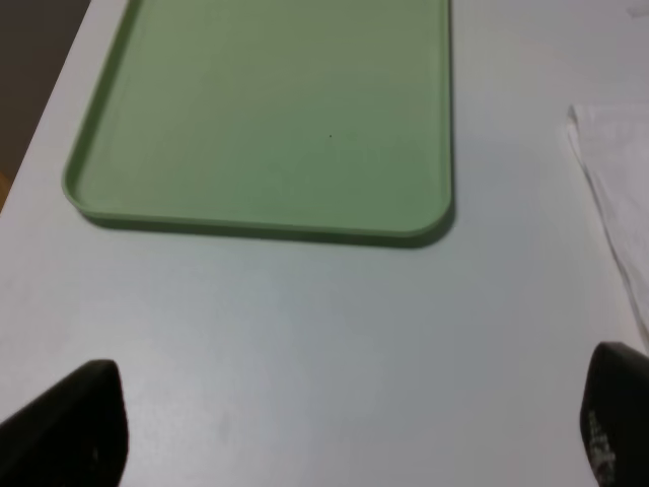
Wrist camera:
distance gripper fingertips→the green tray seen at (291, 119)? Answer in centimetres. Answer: 30.5 centimetres
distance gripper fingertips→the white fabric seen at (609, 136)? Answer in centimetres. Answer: 33.9 centimetres
